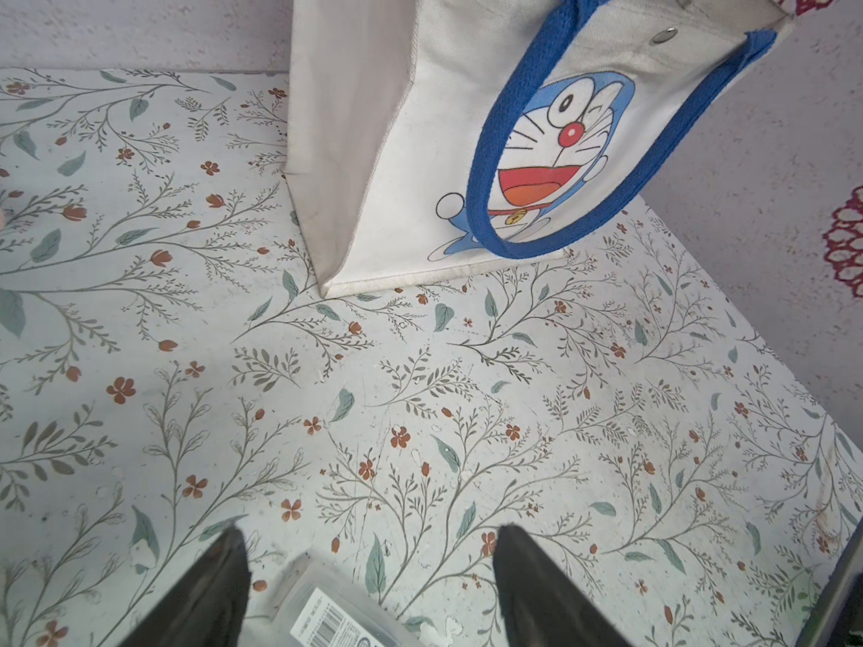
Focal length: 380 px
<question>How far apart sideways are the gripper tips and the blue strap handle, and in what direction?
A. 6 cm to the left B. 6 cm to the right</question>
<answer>B.</answer>
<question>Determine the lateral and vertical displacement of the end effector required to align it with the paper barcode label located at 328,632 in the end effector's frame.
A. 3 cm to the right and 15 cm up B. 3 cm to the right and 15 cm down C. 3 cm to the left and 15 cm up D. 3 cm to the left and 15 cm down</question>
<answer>D.</answer>
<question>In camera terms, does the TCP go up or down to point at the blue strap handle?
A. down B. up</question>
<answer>B.</answer>
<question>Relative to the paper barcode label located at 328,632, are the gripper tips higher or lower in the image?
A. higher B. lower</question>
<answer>A.</answer>
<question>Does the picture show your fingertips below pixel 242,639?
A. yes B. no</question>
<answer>B.</answer>
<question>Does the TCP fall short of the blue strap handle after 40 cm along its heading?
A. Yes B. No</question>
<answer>B.</answer>
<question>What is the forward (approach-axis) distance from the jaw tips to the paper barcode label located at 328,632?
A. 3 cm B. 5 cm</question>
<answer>B.</answer>
